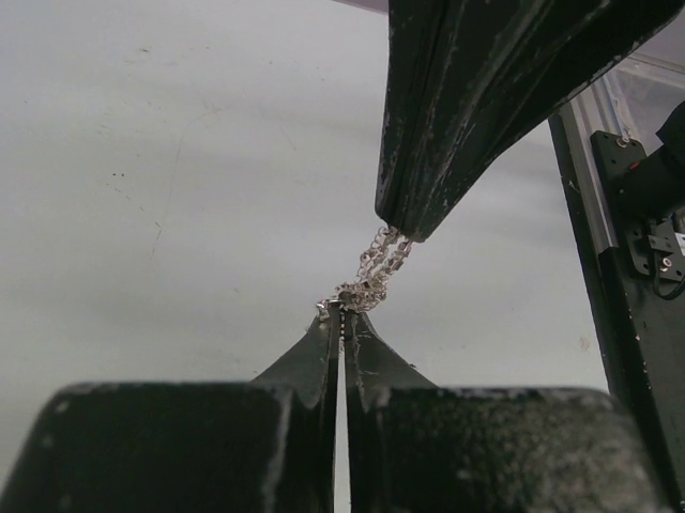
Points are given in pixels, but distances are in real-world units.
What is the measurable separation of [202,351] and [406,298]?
0.165 meters

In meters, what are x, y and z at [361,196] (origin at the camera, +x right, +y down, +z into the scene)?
(0.014, -0.059, 0.391)

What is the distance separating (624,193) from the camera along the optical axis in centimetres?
45.4

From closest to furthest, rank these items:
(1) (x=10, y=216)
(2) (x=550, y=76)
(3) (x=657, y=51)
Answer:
1. (2) (x=550, y=76)
2. (1) (x=10, y=216)
3. (3) (x=657, y=51)

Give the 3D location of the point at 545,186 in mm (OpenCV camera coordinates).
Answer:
(220, -81, 460)

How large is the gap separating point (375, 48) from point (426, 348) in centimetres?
36.6

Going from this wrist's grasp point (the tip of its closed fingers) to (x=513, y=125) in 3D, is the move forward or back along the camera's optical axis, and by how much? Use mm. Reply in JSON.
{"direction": "back", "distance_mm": 50}

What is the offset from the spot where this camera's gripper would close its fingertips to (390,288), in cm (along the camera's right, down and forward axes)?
(3.9, 0.6, 20.4)

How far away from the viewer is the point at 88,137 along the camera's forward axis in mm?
351

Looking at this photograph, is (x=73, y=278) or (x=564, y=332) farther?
(x=564, y=332)

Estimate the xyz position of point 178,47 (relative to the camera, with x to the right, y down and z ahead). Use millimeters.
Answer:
(-172, -217, 423)

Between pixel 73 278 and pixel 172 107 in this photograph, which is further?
pixel 172 107

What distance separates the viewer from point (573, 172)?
0.483m

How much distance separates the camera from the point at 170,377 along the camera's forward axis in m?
0.281

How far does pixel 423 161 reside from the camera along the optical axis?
87 millimetres

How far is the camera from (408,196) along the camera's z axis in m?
0.094

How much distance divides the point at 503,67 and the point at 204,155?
339 mm

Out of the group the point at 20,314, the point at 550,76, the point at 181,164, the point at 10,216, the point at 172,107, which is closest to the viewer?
the point at 550,76

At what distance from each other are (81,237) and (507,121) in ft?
1.043

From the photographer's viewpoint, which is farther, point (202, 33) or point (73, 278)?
point (202, 33)

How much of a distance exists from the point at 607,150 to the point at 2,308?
1.992ft

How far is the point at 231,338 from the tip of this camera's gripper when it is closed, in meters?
0.178

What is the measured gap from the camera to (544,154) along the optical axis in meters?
0.485

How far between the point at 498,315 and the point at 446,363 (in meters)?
0.071

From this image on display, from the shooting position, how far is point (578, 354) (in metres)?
0.368

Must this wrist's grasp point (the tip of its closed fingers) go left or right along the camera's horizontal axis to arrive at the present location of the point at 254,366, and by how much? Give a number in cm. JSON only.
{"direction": "left", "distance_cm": 6.4}

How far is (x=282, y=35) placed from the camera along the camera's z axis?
0.471 m
